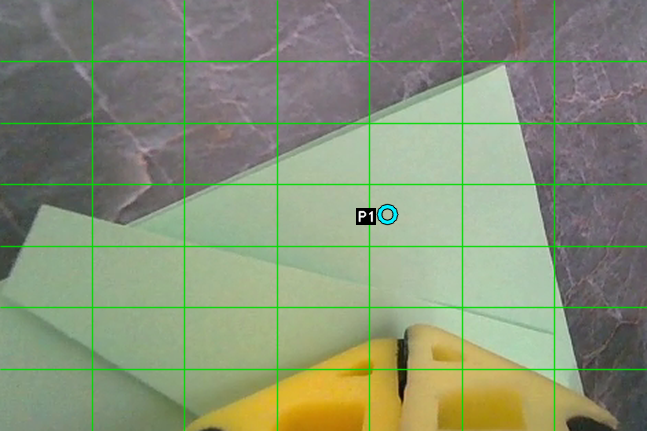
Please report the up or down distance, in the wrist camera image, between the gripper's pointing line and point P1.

Moving 0.9 inches up aligns it.

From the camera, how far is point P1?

It's roughly 3.6 inches from the lens.

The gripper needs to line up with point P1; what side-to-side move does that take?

Something like 0.2 inches left.

